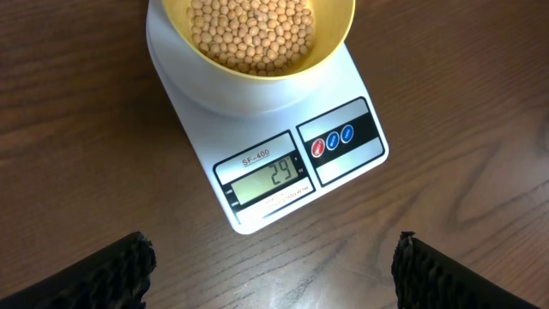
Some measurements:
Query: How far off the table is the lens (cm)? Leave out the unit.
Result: 24.0
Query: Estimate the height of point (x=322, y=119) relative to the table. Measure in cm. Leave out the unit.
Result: 2.2
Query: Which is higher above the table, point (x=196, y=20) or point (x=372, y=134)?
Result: point (x=196, y=20)
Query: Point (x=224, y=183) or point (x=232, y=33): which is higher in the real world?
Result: point (x=232, y=33)
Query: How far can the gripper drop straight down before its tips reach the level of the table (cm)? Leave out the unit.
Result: 14.4
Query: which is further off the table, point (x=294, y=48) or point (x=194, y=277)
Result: point (x=294, y=48)
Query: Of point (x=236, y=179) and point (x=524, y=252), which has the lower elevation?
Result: point (x=524, y=252)
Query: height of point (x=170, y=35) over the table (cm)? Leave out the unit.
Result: 4.1
